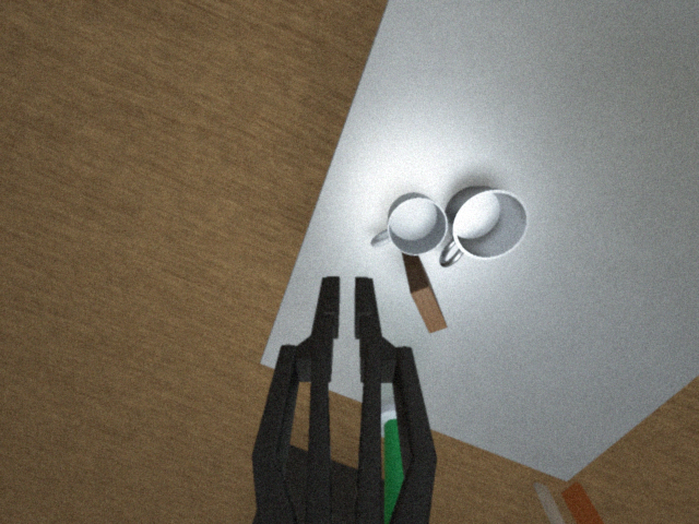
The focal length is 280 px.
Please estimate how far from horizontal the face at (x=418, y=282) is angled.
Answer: about 90 degrees
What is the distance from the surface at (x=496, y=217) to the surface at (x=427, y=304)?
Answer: about 20.0 cm
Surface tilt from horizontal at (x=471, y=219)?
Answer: about 0 degrees
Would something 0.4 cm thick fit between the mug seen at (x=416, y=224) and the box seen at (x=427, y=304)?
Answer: yes
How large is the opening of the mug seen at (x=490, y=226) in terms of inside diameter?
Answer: about 8.6 cm
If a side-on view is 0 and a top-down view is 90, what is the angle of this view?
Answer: about 67 degrees
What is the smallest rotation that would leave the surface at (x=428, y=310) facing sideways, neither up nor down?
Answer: about 90 degrees
